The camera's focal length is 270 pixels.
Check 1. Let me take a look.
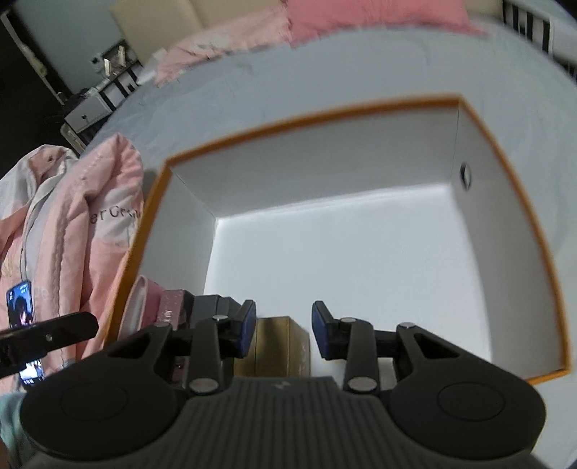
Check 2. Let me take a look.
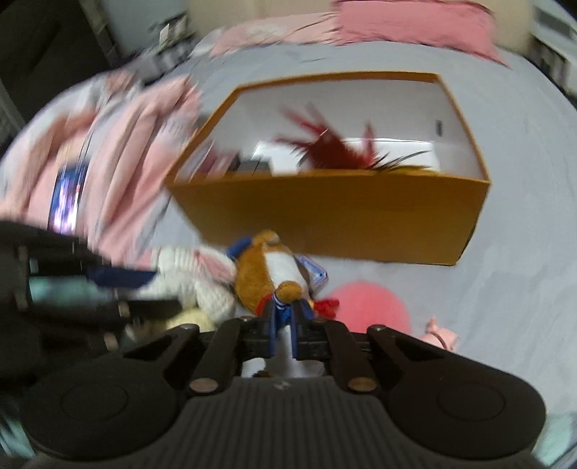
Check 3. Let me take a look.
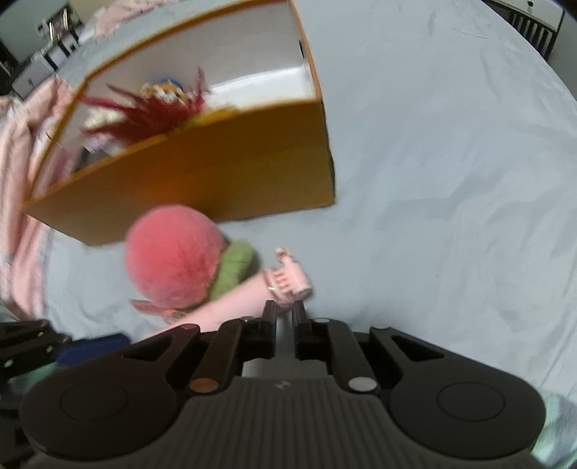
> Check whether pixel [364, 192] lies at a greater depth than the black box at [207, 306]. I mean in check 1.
Yes.
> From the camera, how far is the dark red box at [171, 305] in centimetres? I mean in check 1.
It's about 19.5 centimetres away.
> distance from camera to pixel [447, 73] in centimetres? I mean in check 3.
About 26.4 centimetres from the camera.
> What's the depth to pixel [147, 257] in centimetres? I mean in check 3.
I'd estimate 16.4 centimetres.
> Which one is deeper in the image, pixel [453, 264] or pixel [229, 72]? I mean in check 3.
Pixel [229, 72] is further away.
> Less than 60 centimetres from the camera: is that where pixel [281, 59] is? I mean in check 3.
Yes.
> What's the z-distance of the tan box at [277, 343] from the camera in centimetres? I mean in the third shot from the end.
Around 18.2 centimetres.
